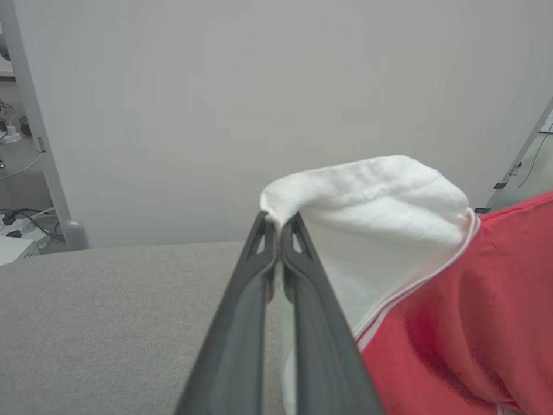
[request] What distance separates the point at column 99, row 239 from the camera? Give it in cm. Leave out the unit.
[reply] 72.0
[request] What is the range offset of the point at column 129, row 58 behind the point at column 50, row 279? Give it in cm. Leave out the unit.
[reply] 9.2
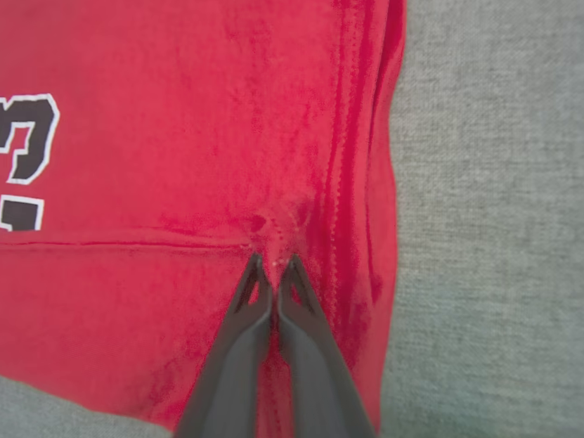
[request] What distance separates the point at column 83, row 89 from the camera? Give it in cm. Leave out the unit.
[reply] 14.0
[request] What is the range offset of the point at column 65, row 298 behind the point at column 578, row 169? Give it in cm. Leave out the unit.
[reply] 3.6
